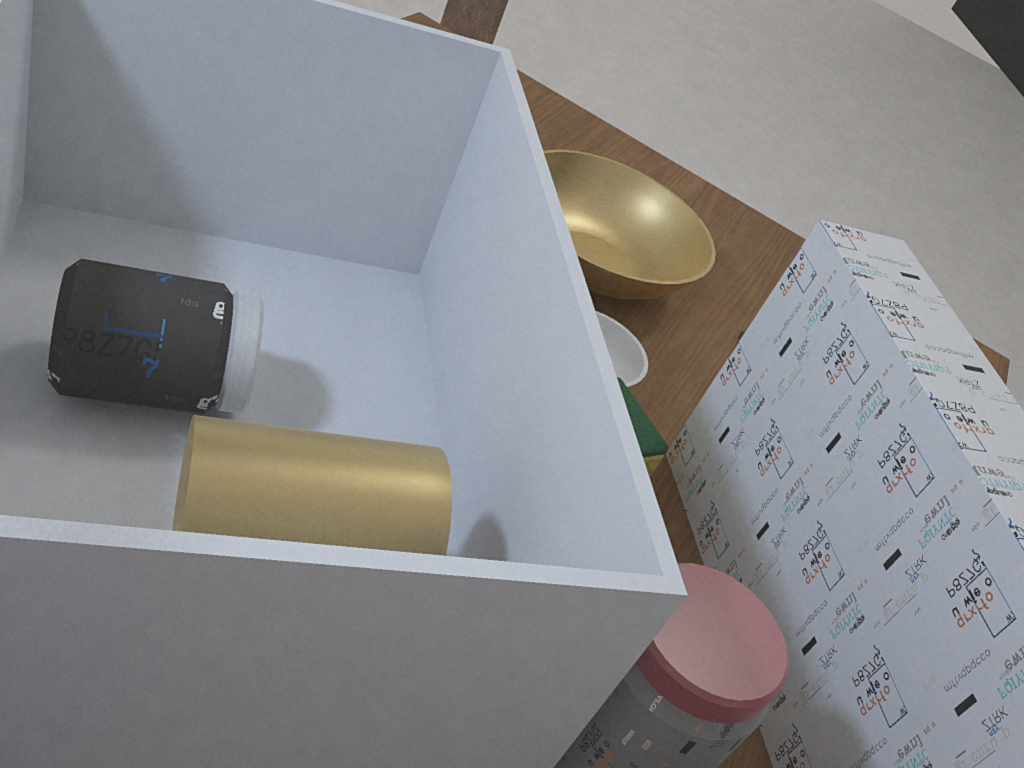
Q: How far from the bowl seen at (628, 228) is the jar seen at (154, 339)?
(A) 703mm
(B) 174mm
(C) 278mm
(D) 442mm
A: (D)
Q: How far from the point at (364, 323) is the point at (27, 590)?
(A) 1521mm
(B) 754mm
(C) 185mm
(D) 374mm
A: (D)
Q: How far from the point at (693, 117) is the point at (655, 430)?
(A) 3600mm
(B) 2324mm
A: (B)
Q: How far from the point at (830, 461) is the point at (624, 197)?
(A) 719mm
(B) 205mm
(C) 384mm
A: (C)
Q: How do the bowl seen at (628, 228) and the point at (830, 461) compare, which is closer to the camera?
(A) the point at (830, 461)
(B) the bowl seen at (628, 228)
A: (A)
